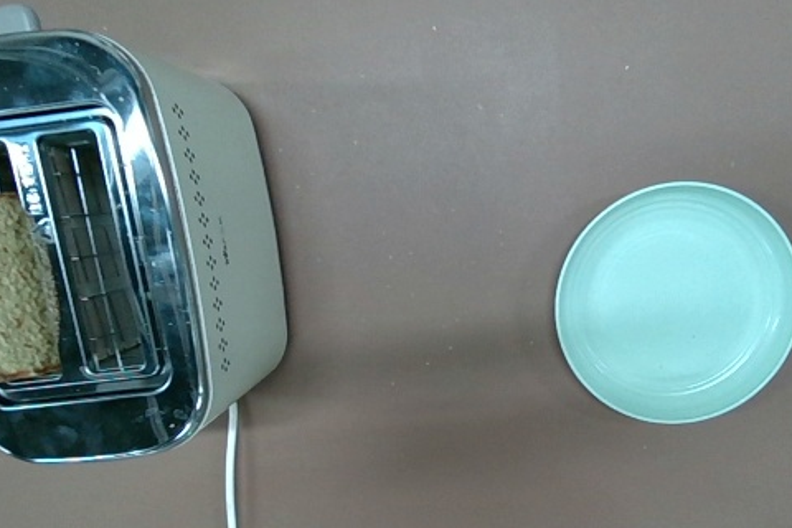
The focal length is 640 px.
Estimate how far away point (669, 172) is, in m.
0.520
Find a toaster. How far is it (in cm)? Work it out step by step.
Location: (127, 154)
Edge pixels: (66, 30), (147, 452)
Size in the image = √((147 - 66)² + (452 - 30)²) = 430 px
Real size ≈ 24.3 cm
Depth = focal length × real size / size in the image = 640 × 24.3 / 430 = 36.2 cm
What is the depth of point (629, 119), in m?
0.514
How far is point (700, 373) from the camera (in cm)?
54.4
